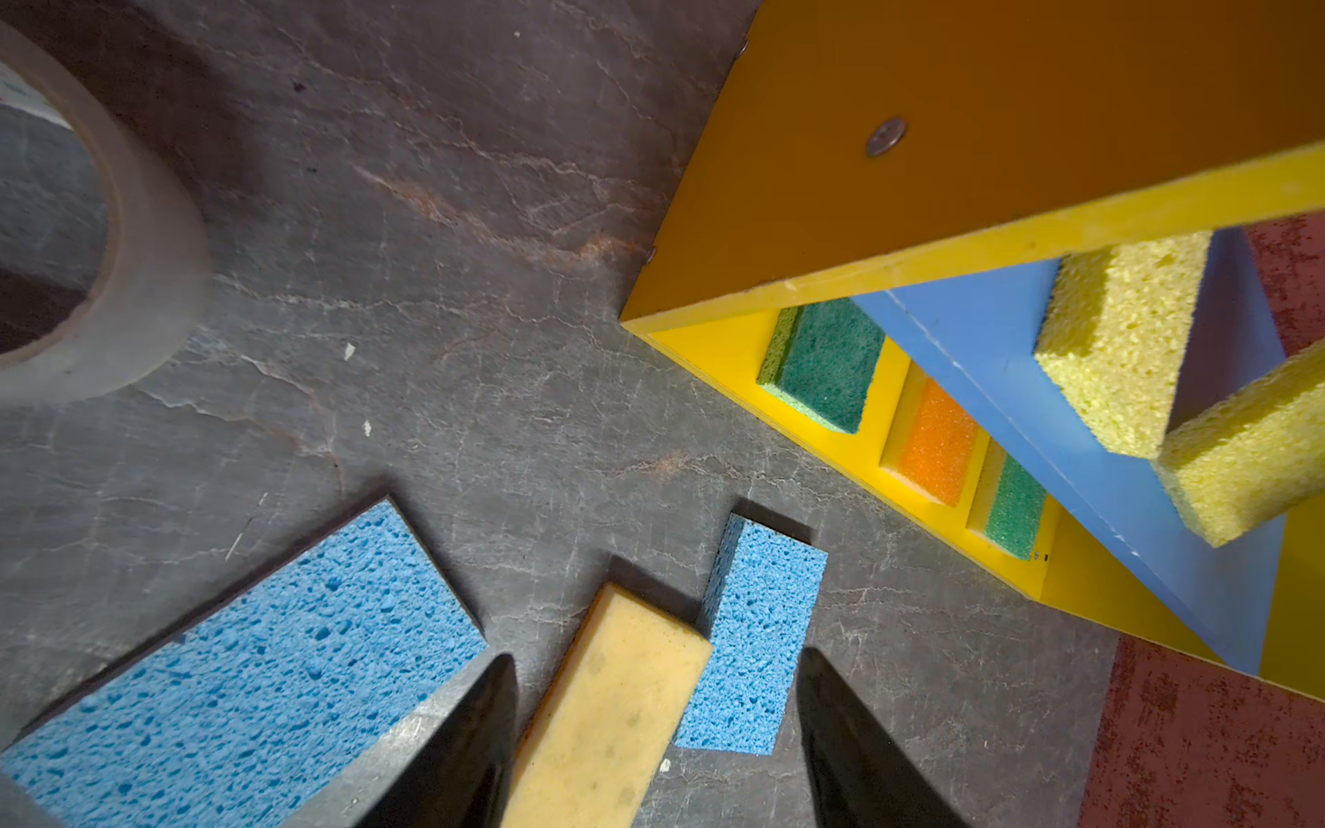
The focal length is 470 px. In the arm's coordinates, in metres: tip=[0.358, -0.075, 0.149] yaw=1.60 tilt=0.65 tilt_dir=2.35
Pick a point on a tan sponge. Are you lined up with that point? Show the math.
Tan sponge: pixel (1111, 346)
Going straight down, the gripper lands at: (504, 517)
Offset right in the picture ≈ 0.159 m
Offset up in the picture ≈ 0.068 m
Picture right, in the arm's axes = (cos(yaw), sin(yaw)) = (cos(1.60), sin(1.60)) = (-0.029, 1.000)
Picture up, in the arm's axes = (-sin(yaw), cos(yaw)) = (-1.000, -0.029)
Move = offset right × picture right + offset up × picture up = 0.159 × (-0.029, 1.000) + 0.068 × (-1.000, -0.029) = (-0.073, 0.157) m
New position = tip + move = (0.358, -0.075) + (-0.073, 0.157) = (0.285, 0.082) m
Length of the move = √((-0.073)² + 0.157²) = 0.173 m
Lined up (within 0.02 m)? 0.173 ≥ 0.02, so no
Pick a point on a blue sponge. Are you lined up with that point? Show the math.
Blue sponge: pixel (232, 722)
Going straight down, the gripper lands at: (504, 517)
Offset right in the picture ≈ -0.096 m
Offset up in the picture ≈ -0.052 m
Picture right, in the arm's axes = (cos(yaw), sin(yaw)) = (cos(1.60), sin(1.60)) = (-0.029, 1.000)
Picture up, in the arm's axes = (-sin(yaw), cos(yaw)) = (-1.000, -0.029)
Move = offset right × picture right + offset up × picture up = -0.096 × (-0.029, 1.000) + (-0.052) × (-1.000, -0.029) = (0.055, -0.094) m
New position = tip + move = (0.358, -0.075) + (0.055, -0.094) = (0.413, -0.169) m
Length of the move = √(0.055² + (-0.094)²) = 0.109 m
Lined up (within 0.02 m)? 0.109 ≥ 0.02, so no
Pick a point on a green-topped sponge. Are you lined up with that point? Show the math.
Green-topped sponge: pixel (825, 346)
Going straight down, the gripper lands at: (504, 517)
Offset right in the picture ≈ 0.172 m
Offset up in the picture ≈ 0.079 m
Picture right, in the arm's axes = (cos(yaw), sin(yaw)) = (cos(1.60), sin(1.60)) = (-0.029, 1.000)
Picture up, in the arm's axes = (-sin(yaw), cos(yaw)) = (-1.000, -0.029)
Move = offset right × picture right + offset up × picture up = 0.172 × (-0.029, 1.000) + 0.079 × (-1.000, -0.029) = (-0.084, 0.170) m
New position = tip + move = (0.358, -0.075) + (-0.084, 0.170) = (0.274, 0.095) m
Length of the move = √((-0.084)² + 0.170²) = 0.190 m
Lined up (within 0.02 m)? 0.190 ≥ 0.02, so no
